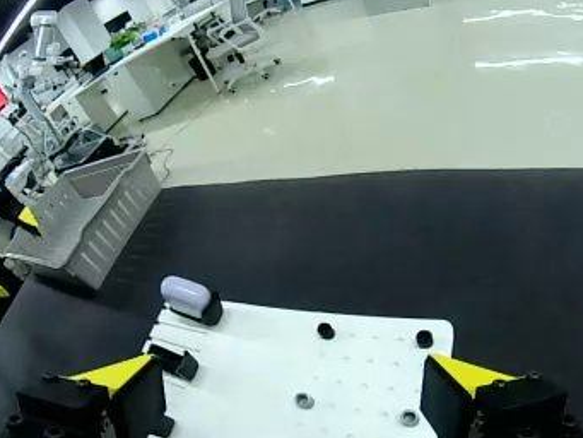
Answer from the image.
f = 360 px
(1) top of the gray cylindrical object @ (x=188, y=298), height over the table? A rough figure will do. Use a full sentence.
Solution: The top of the gray cylindrical object @ (x=188, y=298) is 47 mm above the table.
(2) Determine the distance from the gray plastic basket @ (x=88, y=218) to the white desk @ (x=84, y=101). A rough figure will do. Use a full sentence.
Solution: The actual distance between the gray plastic basket @ (x=88, y=218) and the white desk @ (x=84, y=101) is close to 4040 mm.
